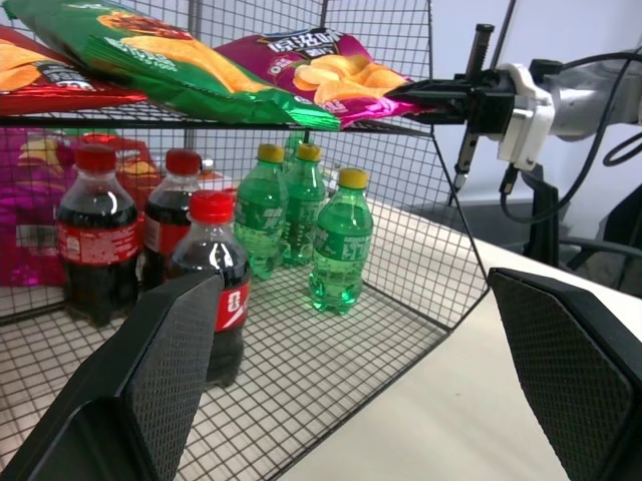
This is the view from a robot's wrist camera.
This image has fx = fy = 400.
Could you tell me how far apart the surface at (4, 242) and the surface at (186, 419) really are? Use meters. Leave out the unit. 0.407
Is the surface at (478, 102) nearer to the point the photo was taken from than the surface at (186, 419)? No.
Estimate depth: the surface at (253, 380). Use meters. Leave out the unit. 0.330
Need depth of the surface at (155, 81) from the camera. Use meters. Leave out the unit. 0.169
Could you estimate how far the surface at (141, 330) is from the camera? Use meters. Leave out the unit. 0.068
